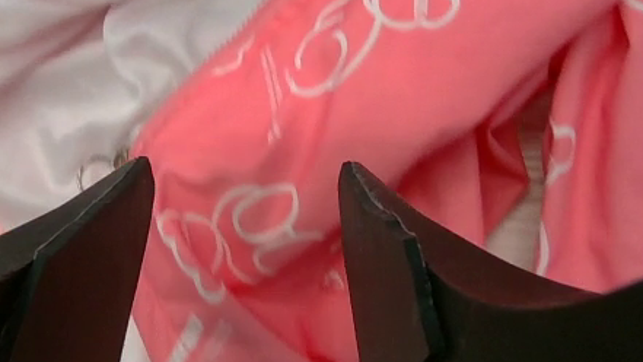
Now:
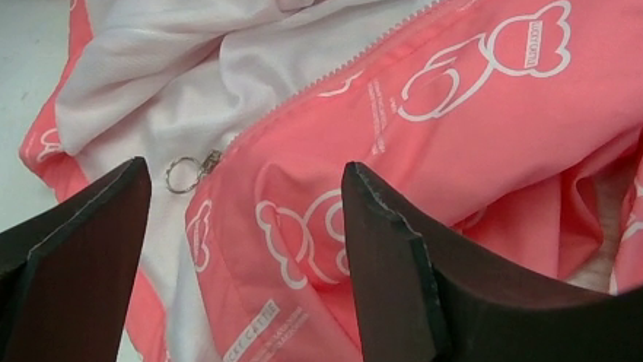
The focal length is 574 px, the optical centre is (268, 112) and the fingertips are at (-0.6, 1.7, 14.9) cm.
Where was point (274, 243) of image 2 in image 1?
[182, 254]
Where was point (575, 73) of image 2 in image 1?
[466, 18]
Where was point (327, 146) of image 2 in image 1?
[224, 135]
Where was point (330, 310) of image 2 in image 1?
[257, 315]
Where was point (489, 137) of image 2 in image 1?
[387, 107]
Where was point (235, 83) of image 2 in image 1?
[129, 70]
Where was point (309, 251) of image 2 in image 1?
[226, 254]
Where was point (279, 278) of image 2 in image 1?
[195, 290]
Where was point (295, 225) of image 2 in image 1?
[204, 229]
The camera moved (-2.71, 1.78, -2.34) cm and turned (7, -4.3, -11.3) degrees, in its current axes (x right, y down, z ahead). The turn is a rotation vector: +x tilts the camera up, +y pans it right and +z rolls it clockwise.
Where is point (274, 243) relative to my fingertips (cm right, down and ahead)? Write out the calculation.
Match in image 1: (182, 254)
Lens distortion: small
Without the rotation = (182, 254) rotated by (-7, 4.3, 11.3) degrees = (189, 313)
Shift in x = 189 - 274 = -85 px
Pixels from centre = 189 - 268 = -79 px
Depth = (focal length * move right - pixels from centre * move ahead) / shift = (574 * (-2.71) - (-79) * (-2.34)) / (-85) = (-1555.54 - 184.86) / (-85) = -1740.4 / (-85) = 20.5 cm
Right of the camera = (x - centre x) * depth / focal length = (274 - 268) * 20.5 / 574 = 0.2 cm
Down from the camera = (y - centre y) * depth / focal length = (243 - 112) * 20.5 / 574 = 4.7 cm
From the fingertips = (right, down, depth) - fingertips = (0.2, 4.7, 20.5) - (-0.6, 1.7, 14.9) = (0.8, 3.0, 5.6) cm
Is that point where the fingertips would close? no
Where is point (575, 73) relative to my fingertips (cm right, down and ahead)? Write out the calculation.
Match in image 1: (466, 18)
Lens distortion: small
Without the rotation = (466, 18) rotated by (-7, 4.3, 11.3) degrees = (522, 132)
Shift in y = 132 - 73 = 59 px
Pixels from centre = 132 - 112 = 20 px
Depth = (focal length * move down - pixels from centre * move ahead) / shift = (574 * 1.78 - 20 * (-2.34)) / 59 = (1021.72 - (-46.8)) / 59 = 1068.52 / 59 = 18.1 cm
Right of the camera = (x - centre x) * depth / focal length = (575 - 268) * 18.1 / 574 = 9.7 cm
Down from the camera = (y - centre y) * depth / focal length = (73 - 112) * 18.1 / 574 = -1.2 cm
From the fingertips = (right, down, depth) - fingertips = (9.7, -1.2, 18.1) - (-0.6, 1.7, 14.9) = (10.3, -2.9, 3.2) cm
Is that point where the fingertips would close? no
